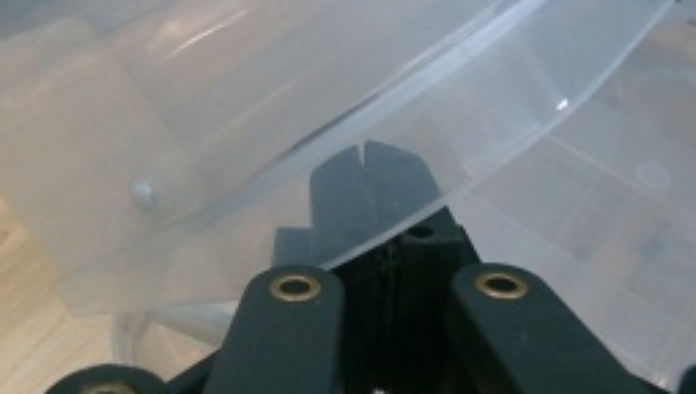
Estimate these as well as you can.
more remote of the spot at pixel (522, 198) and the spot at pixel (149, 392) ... the spot at pixel (522, 198)
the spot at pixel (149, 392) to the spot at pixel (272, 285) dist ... 2.4 cm
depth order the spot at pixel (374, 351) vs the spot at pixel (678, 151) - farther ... the spot at pixel (678, 151)
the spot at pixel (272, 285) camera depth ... 8.1 cm
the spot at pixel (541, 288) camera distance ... 8.0 cm
